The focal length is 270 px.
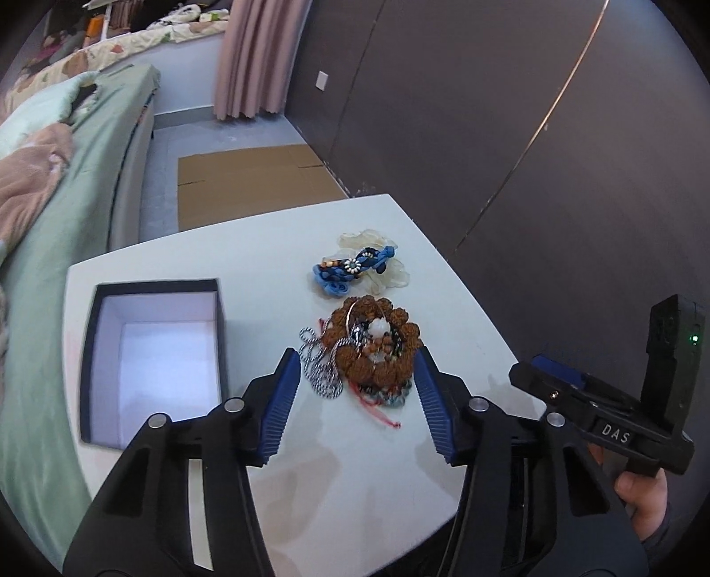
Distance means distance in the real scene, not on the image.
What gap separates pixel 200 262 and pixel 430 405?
24.3 cm

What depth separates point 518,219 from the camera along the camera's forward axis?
1.799 feet

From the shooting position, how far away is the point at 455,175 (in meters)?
0.661

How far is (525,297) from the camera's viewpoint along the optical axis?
578 millimetres

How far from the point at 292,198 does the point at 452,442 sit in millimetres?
1053

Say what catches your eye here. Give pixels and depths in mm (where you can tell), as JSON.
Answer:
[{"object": "green sheet", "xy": [66, 213]}, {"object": "brown bead bracelet", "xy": [375, 342]}, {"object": "blue braided bracelet", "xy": [353, 269]}, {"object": "silver chain", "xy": [317, 371]}, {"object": "dark panelled wall", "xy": [528, 130], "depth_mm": 450}, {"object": "pale gauze pouch", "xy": [392, 266]}]

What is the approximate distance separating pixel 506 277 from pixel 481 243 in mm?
111

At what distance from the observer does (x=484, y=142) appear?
0.556m

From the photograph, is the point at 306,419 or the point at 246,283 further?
the point at 246,283

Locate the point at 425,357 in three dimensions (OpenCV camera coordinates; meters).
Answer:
(0.028, 0.029, 0.105)

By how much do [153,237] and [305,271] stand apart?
795 mm

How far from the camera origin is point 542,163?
45.1 centimetres

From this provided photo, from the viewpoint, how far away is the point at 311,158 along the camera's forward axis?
122.2 centimetres

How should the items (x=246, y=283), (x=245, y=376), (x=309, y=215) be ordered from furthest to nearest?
(x=309, y=215)
(x=246, y=283)
(x=245, y=376)

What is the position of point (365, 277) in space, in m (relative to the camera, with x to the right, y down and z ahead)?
(0.010, -0.008, 0.288)

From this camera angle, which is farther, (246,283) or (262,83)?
(262,83)

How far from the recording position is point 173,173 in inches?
36.41

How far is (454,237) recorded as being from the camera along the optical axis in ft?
2.376
